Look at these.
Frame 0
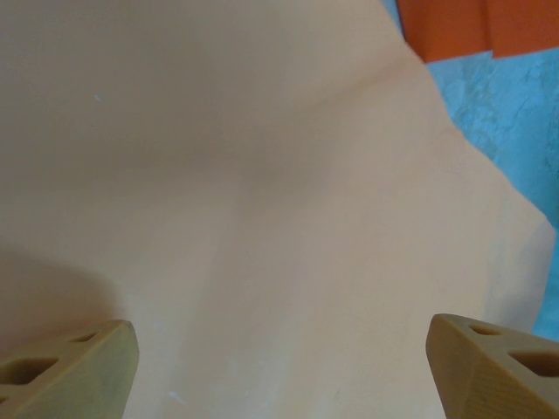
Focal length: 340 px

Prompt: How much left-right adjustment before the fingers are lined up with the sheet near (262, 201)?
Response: That's 6 mm to the left.

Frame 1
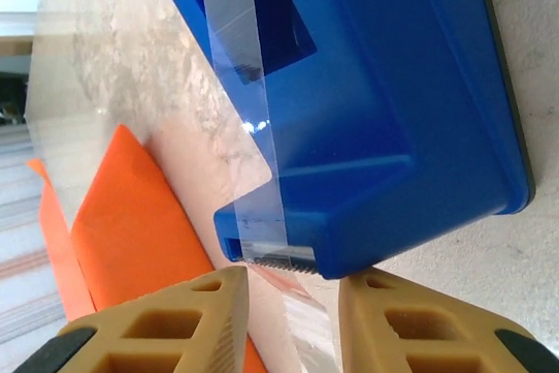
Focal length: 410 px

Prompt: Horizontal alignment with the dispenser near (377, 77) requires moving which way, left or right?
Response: Pretty sure it's right.

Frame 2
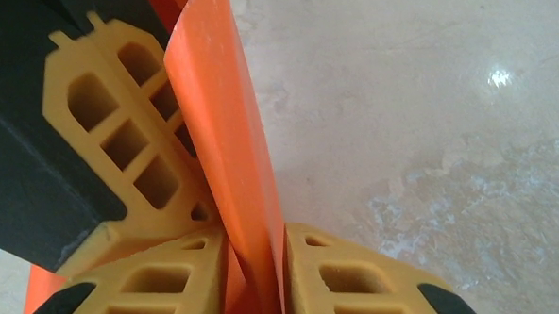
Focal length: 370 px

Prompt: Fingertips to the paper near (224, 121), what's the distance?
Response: Distance is 36 mm.

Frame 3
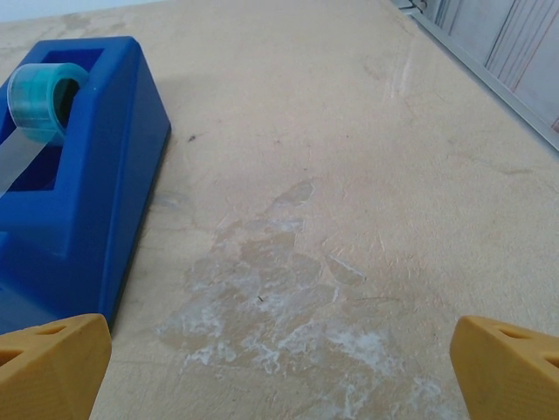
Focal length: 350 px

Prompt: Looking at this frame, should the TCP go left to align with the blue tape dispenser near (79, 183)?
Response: yes

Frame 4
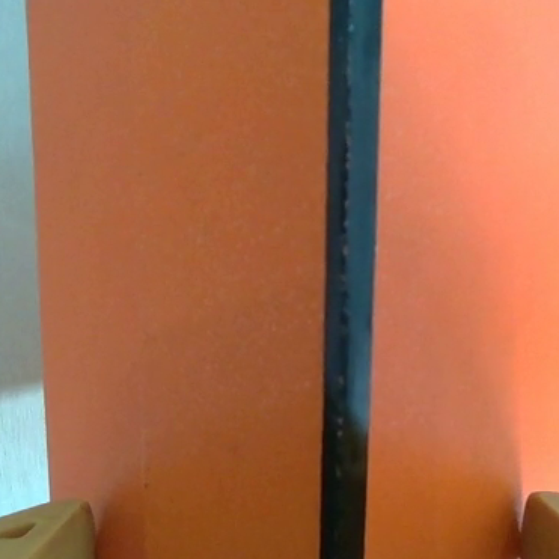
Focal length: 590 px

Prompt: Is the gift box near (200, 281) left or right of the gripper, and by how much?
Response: Just about 12 mm to the left.

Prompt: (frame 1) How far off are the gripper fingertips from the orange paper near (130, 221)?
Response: About 195 mm straight-line.

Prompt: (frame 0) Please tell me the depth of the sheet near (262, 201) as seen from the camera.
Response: Roughly 128 mm.

